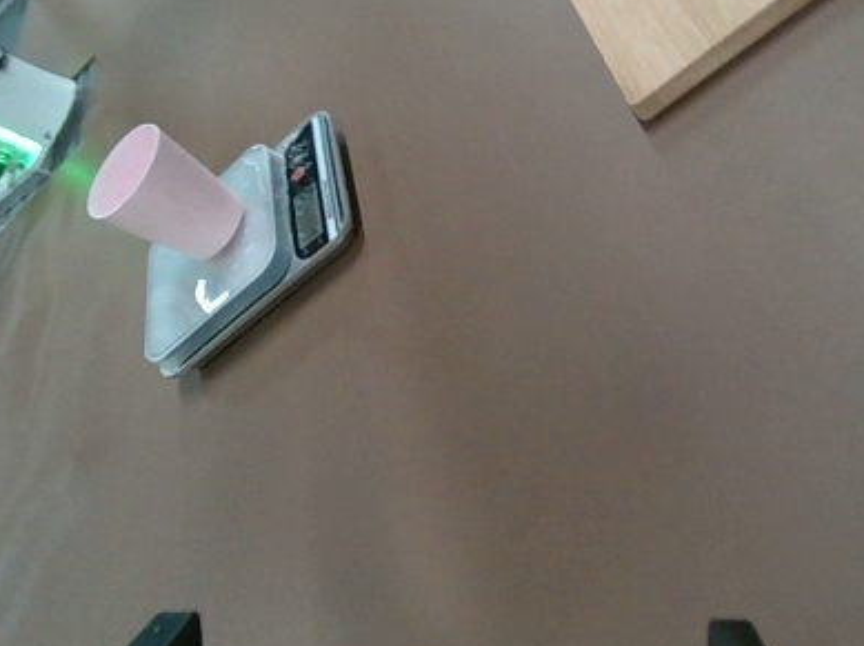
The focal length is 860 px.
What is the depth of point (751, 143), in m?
0.43
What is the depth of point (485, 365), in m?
0.48
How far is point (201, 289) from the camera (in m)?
0.63
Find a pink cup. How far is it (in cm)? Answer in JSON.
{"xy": [154, 192], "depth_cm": 57.3}
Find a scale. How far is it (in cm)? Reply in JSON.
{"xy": [294, 185], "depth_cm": 64.5}
